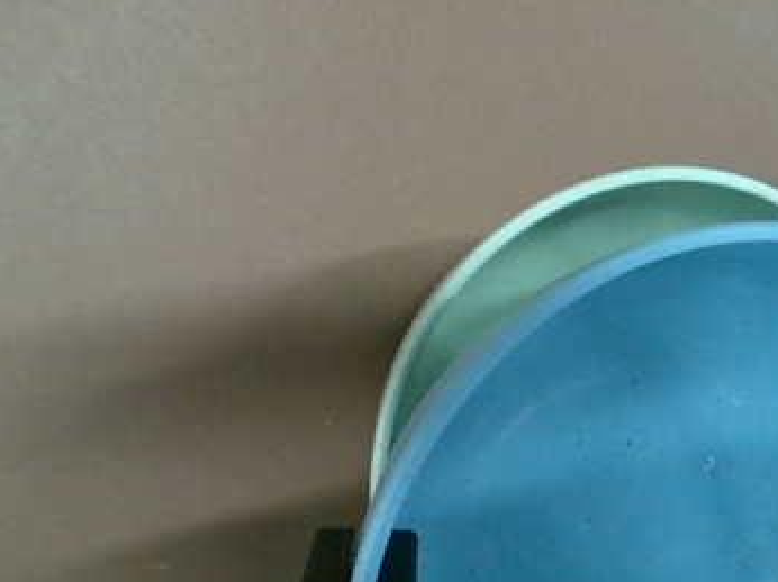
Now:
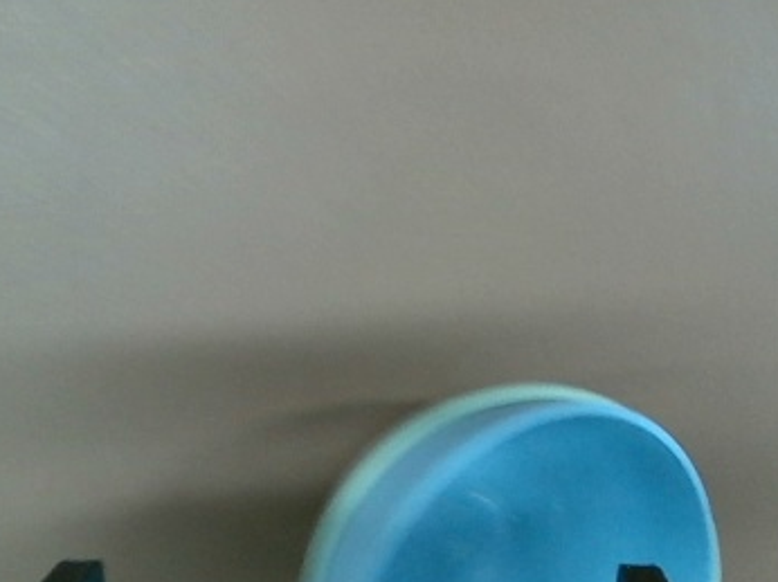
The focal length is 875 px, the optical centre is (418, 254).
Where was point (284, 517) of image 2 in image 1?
[333, 397]
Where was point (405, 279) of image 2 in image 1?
[458, 76]
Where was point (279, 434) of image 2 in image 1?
[316, 290]
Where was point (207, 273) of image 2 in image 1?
[199, 82]
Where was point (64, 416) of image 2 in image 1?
[31, 285]
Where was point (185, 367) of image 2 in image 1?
[183, 209]
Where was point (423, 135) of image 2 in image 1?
out of view
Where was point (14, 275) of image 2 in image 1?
out of view
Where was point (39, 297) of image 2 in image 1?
out of view
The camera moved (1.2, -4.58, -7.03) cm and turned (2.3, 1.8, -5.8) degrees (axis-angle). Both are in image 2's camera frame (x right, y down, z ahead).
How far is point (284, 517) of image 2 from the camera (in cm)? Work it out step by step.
Match in image 1: (333, 397)
Lens distortion: small
Without the rotation = (333, 397) rotated by (-2.3, -1.8, 5.8) degrees = (288, 423)
Parallax in y = 423 - 517 = -94 px
Pixels from centre = 423 - 254 = 169 px
Depth = (focal length · move down - pixels from centre · move ahead) / parallax = (875 · (-4.58) - 169 · (-7.03)) / (-94) = (-4007.5 - (-1188.07)) / (-94) = -2819.43 / (-94) = 30.0 cm
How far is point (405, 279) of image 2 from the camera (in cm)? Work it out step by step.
Match in image 1: (458, 76)
Lens distortion: small
Without the rotation = (458, 76) rotated by (-2.3, -1.8, 5.8) degrees = (446, 116)
Parallax in y = 116 - 279 = -163 px
Pixels from centre = 116 - 254 = -138 px
Depth = (focal length · move down - pixels from centre · move ahead) / parallax = (875 · (-4.58) - (-138) · (-7.03)) / (-163) = (-4007.5 - 970.14) / (-163) = -4977.64 / (-163) = 30.5 cm
